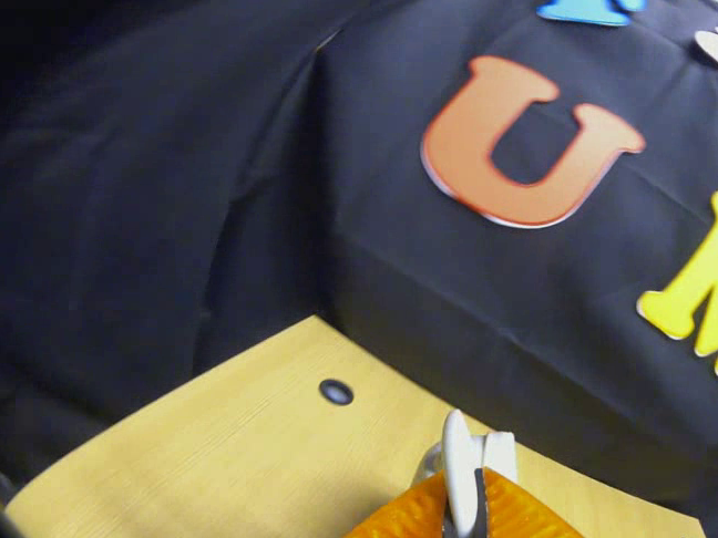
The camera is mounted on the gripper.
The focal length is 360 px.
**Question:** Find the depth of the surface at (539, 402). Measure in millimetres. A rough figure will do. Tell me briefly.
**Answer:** 466 millimeters or so.

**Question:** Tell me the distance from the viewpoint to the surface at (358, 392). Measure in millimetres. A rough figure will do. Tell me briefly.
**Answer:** Looks like 475 millimeters.

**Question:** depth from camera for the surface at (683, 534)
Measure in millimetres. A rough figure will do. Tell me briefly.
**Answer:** Maybe 269 millimeters.

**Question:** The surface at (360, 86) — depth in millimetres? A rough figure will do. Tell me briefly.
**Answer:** About 509 millimeters.

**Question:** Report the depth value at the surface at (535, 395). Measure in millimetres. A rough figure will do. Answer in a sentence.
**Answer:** It's about 467 millimeters away.

